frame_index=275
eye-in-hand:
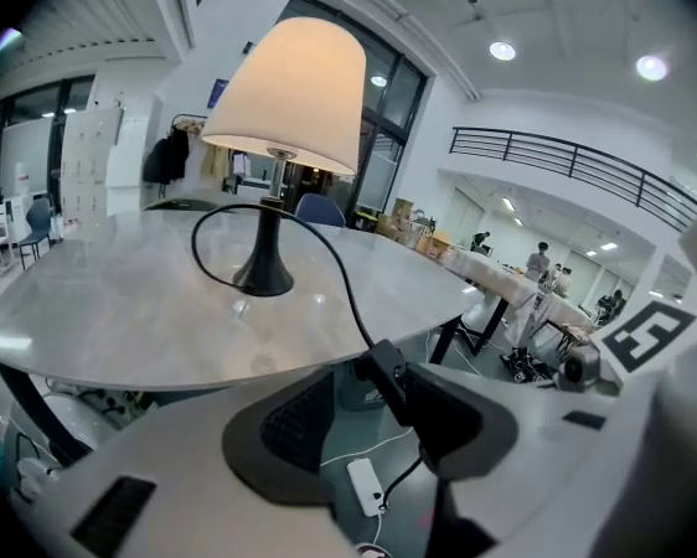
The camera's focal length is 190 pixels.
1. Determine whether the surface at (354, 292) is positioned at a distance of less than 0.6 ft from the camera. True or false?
False.
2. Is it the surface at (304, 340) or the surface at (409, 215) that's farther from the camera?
The surface at (409, 215).
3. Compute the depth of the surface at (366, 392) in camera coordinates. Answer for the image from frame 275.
2.4 ft.
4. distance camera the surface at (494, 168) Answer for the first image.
10.4 ft.
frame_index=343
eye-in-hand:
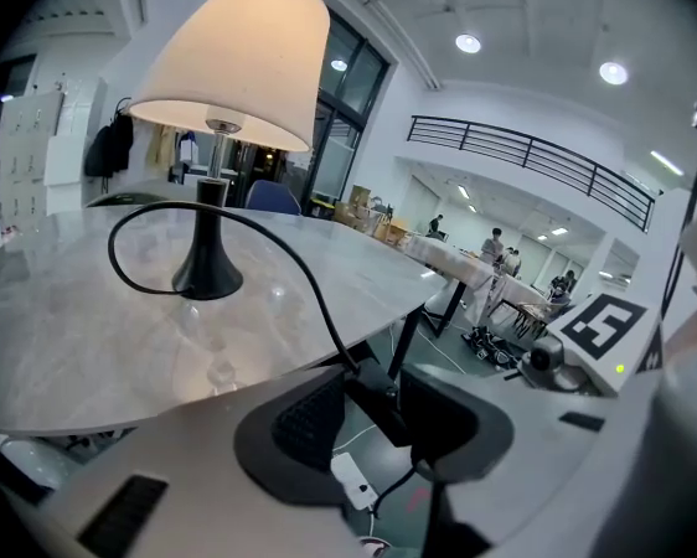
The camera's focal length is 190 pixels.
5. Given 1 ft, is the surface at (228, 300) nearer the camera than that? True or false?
True.
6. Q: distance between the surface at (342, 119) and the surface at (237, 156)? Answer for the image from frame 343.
7.7 ft.
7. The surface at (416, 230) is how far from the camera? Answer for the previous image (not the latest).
13.8 ft.
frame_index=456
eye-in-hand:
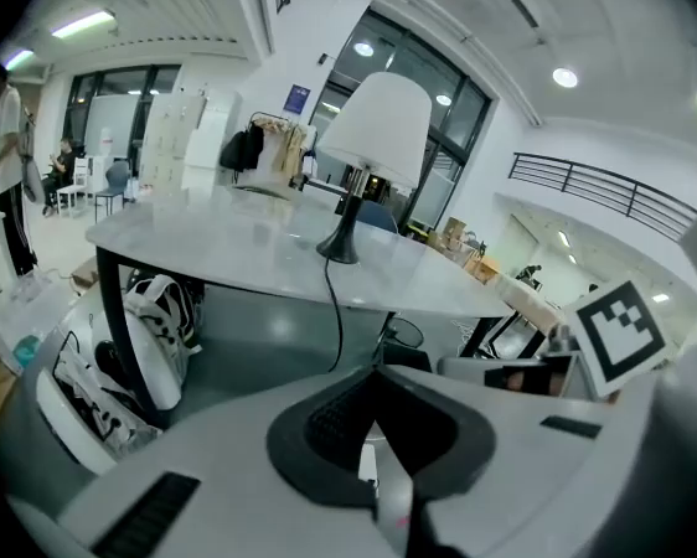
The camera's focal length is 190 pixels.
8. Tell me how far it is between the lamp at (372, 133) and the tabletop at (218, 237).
1.0 ft.
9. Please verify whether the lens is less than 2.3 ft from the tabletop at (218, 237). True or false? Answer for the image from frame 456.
True.
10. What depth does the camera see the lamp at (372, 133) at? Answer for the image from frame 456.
0.8 ft.
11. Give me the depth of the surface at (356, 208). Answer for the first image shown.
13.3 ft.
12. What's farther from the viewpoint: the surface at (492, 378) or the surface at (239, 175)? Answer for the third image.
The surface at (239, 175).
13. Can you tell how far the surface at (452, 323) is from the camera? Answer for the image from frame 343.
6.3 ft.
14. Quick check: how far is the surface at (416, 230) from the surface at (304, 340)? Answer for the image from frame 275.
14.8 ft.
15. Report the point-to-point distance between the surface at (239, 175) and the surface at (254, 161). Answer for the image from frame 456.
1.0 ft.
